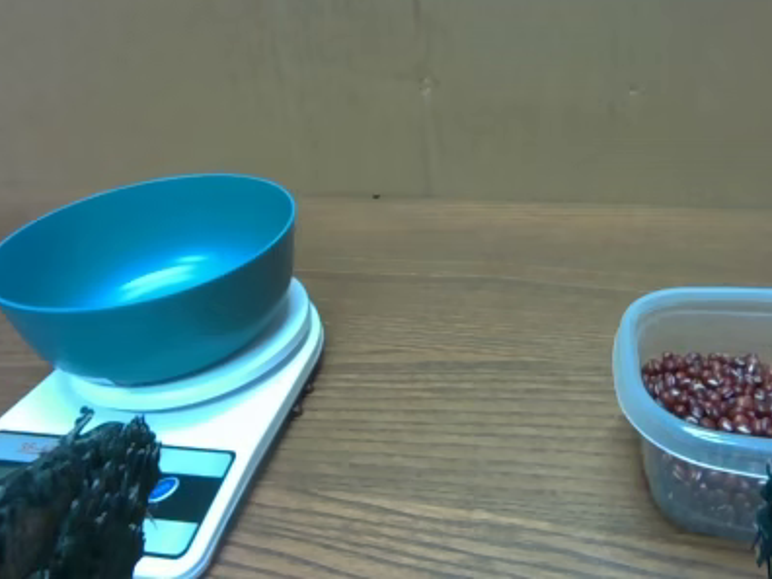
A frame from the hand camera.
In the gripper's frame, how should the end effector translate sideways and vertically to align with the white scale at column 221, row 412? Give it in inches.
left: 5.3 inches, then down: 6.4 inches

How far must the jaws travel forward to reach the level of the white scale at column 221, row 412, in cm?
approx. 19.6 centimetres

